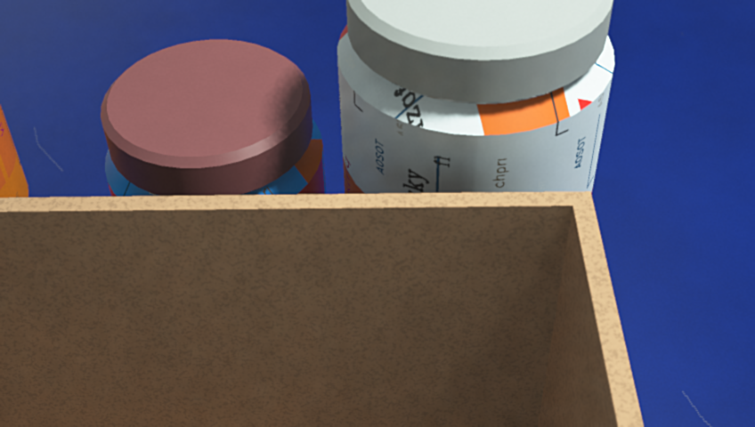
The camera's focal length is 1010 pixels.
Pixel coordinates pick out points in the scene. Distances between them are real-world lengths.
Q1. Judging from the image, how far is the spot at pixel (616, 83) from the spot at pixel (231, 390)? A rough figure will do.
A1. 26cm

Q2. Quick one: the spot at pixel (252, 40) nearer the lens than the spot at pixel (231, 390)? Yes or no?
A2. No

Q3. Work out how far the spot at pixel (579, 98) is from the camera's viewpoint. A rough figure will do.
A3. 23cm

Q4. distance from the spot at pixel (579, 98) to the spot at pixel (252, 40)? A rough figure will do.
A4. 27cm

